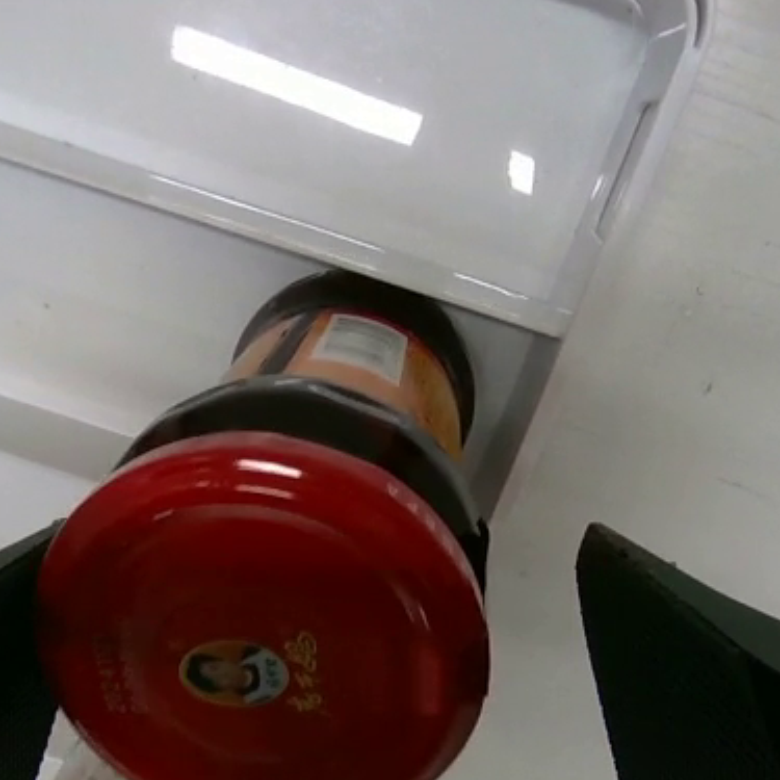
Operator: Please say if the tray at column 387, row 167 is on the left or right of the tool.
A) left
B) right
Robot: B
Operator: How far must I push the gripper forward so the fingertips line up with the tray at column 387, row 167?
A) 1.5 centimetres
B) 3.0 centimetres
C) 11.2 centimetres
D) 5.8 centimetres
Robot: C
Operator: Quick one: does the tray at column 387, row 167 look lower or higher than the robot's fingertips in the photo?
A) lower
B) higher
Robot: B
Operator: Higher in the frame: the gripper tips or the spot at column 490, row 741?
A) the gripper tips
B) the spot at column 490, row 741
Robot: A
